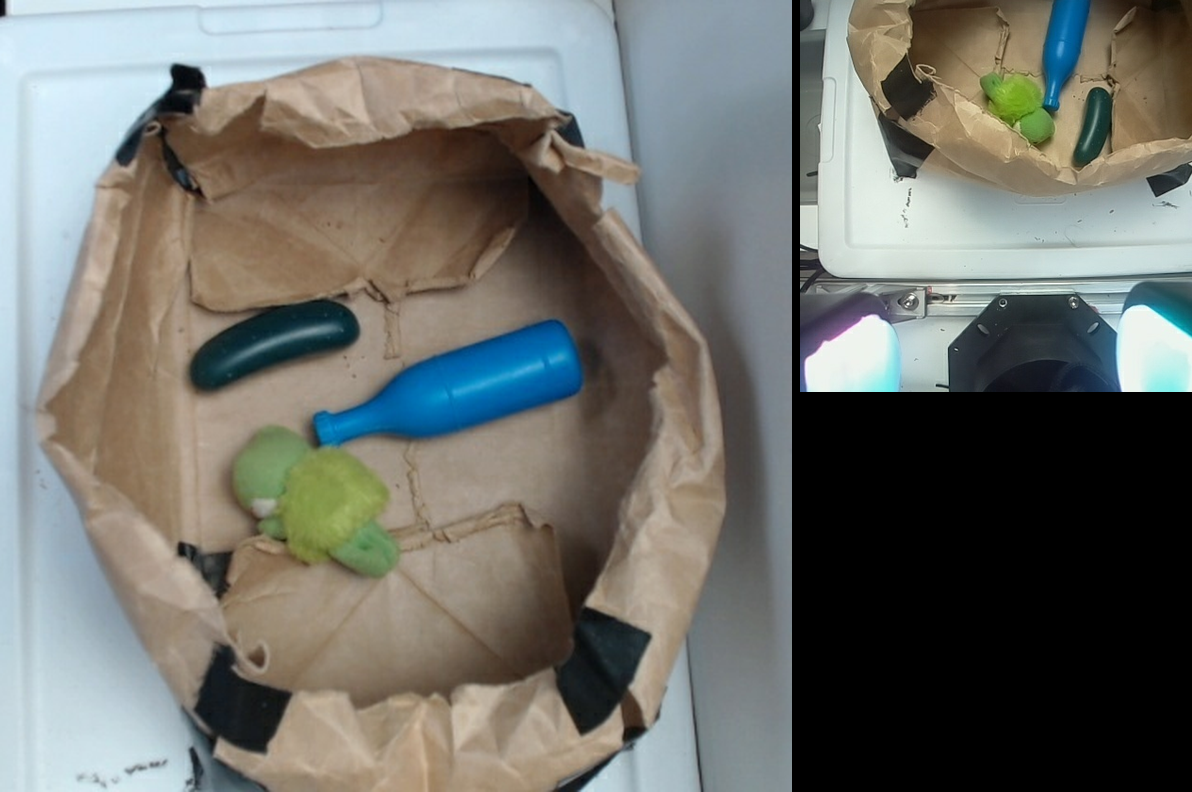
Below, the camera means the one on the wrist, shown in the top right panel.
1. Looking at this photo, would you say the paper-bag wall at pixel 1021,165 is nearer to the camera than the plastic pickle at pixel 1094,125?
Yes.
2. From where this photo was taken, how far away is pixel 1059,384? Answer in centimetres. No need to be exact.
Around 19 centimetres.
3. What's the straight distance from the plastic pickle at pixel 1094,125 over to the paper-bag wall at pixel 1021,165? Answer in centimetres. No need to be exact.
13 centimetres
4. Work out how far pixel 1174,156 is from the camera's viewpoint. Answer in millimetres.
That's 158 millimetres.
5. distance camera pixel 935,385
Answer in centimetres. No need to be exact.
27 centimetres or so.
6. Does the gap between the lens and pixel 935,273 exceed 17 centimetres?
Yes.
